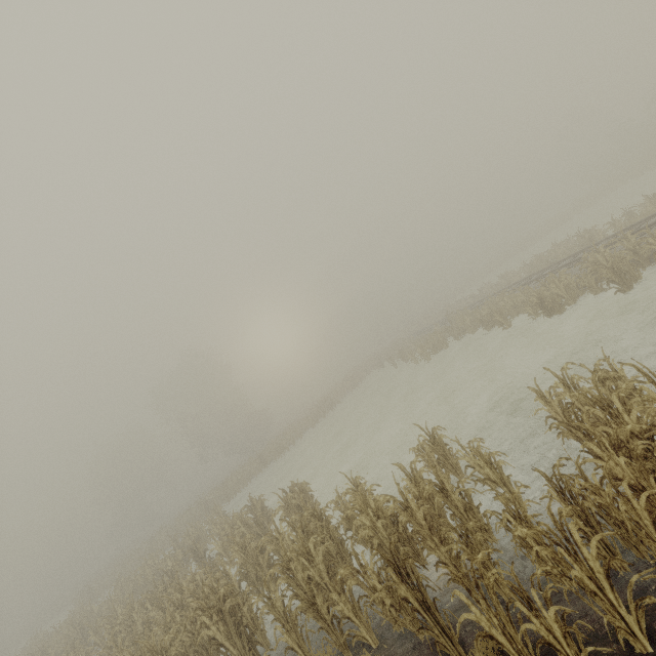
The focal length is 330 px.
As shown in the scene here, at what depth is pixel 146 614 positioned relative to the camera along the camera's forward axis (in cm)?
1217

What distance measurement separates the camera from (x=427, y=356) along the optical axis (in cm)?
2506

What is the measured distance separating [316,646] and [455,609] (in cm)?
334

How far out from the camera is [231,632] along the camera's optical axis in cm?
739

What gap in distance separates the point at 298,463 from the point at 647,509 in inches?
919

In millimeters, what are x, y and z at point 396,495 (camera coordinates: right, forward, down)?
(2174, 10461, 5345)

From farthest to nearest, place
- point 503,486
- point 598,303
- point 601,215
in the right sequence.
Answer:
1. point 601,215
2. point 598,303
3. point 503,486

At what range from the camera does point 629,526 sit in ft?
11.6

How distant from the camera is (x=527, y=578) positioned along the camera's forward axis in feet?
16.5

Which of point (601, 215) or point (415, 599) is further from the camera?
point (601, 215)

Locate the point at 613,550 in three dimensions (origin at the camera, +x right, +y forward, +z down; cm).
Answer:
(365, 420, 285)

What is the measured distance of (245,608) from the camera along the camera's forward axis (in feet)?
25.2

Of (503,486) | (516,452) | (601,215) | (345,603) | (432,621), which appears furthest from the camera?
(601,215)

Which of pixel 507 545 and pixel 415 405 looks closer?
pixel 507 545

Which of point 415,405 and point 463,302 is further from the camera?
point 463,302

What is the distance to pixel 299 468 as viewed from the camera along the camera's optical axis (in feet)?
76.4
